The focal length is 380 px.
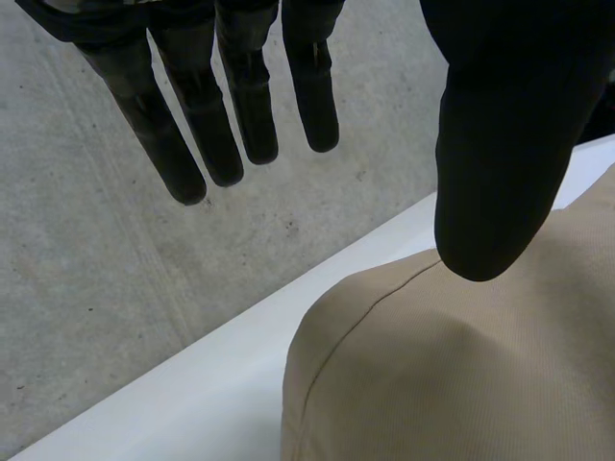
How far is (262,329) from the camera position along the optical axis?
395 millimetres

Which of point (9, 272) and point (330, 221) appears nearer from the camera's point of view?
point (9, 272)

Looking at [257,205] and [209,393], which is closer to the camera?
[209,393]

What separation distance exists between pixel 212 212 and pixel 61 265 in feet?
0.599

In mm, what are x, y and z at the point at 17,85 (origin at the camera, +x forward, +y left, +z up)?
(385, 299, 152)

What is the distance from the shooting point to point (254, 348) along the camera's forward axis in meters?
0.352

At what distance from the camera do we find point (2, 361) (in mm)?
335

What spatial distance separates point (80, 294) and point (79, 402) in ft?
0.346

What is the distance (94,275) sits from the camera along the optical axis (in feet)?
1.301

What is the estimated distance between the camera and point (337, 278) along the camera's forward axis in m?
0.476

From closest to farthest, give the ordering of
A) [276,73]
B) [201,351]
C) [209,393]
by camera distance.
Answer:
[209,393] → [201,351] → [276,73]

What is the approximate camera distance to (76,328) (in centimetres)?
37.6

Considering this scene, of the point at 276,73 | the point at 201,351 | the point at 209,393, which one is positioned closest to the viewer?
the point at 209,393

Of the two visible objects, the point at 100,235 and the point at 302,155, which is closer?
the point at 100,235

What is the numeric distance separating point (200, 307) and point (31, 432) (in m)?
0.193

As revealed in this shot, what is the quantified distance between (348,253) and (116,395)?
360mm

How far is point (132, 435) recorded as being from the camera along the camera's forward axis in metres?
0.277

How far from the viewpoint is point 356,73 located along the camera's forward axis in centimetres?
76.7

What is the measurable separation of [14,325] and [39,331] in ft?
0.068

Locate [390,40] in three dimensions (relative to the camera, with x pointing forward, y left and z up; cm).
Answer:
(88.2, -19.3, 45.4)

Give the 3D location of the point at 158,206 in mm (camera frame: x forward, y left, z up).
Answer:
(455, 182, 32)

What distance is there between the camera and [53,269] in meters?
0.374

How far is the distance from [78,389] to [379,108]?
70.8 cm
